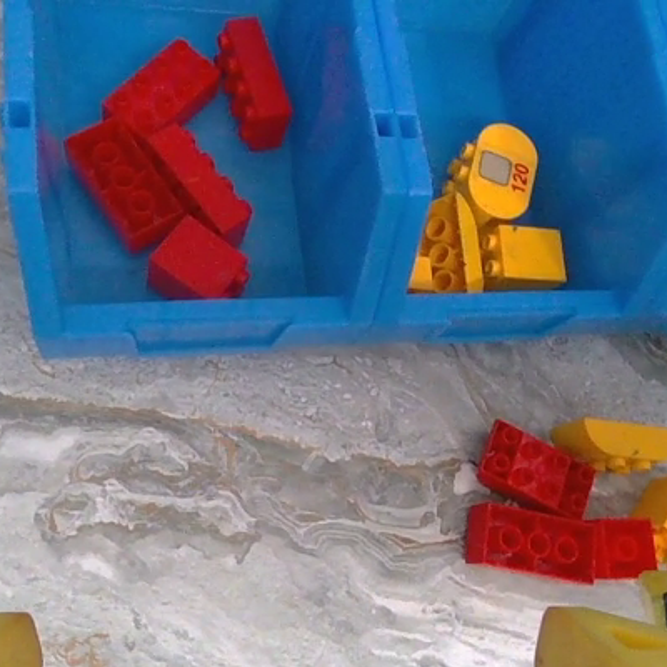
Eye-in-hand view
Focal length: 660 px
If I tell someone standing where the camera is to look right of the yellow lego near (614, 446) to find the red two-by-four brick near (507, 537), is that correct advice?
No
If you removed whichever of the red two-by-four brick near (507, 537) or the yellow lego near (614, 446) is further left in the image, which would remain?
The yellow lego
